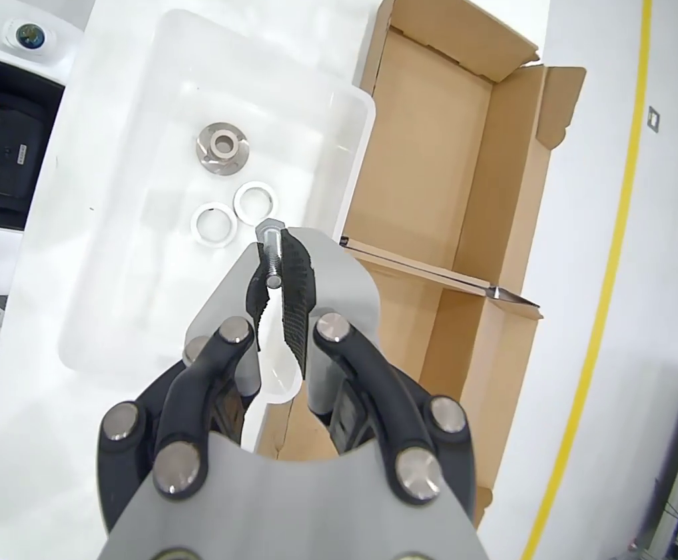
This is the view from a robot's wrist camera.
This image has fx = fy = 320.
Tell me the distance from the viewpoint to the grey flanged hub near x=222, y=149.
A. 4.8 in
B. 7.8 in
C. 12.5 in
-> C
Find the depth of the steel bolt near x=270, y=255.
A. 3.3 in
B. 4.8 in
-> B
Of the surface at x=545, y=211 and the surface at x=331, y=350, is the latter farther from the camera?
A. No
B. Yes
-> A
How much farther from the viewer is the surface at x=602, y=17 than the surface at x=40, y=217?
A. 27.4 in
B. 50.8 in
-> B
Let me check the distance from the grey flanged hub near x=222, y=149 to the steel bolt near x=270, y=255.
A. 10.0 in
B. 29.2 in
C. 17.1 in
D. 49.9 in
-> A
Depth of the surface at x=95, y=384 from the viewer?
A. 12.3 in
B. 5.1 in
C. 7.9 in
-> A
